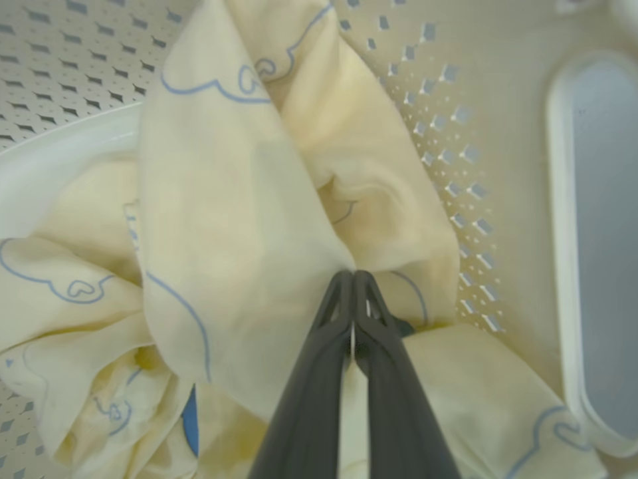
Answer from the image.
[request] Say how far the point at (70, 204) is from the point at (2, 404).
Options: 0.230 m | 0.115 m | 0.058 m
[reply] 0.115 m
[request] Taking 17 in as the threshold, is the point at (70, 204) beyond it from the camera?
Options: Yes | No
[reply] No
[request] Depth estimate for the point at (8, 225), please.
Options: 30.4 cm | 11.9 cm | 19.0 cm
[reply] 19.0 cm
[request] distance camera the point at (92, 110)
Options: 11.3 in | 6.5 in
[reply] 6.5 in
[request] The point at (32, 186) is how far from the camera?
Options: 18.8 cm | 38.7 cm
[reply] 18.8 cm
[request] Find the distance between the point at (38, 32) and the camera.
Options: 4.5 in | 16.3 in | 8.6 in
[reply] 4.5 in
